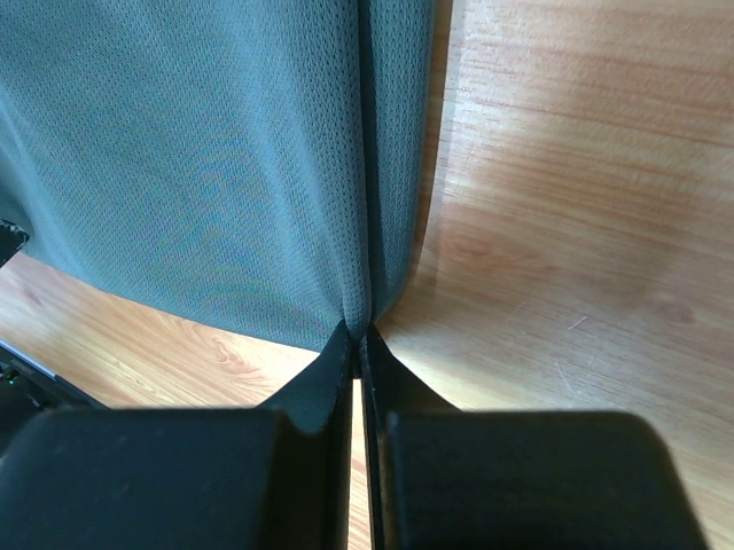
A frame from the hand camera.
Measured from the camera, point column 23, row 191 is 17.6 centimeters away.
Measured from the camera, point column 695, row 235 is 8.5 centimeters away.
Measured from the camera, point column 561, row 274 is 10.4 centimeters away.
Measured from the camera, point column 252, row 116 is 11.6 centimeters away.
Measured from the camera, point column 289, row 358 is 18.5 centimeters away.
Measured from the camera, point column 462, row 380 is 14.1 centimeters away.
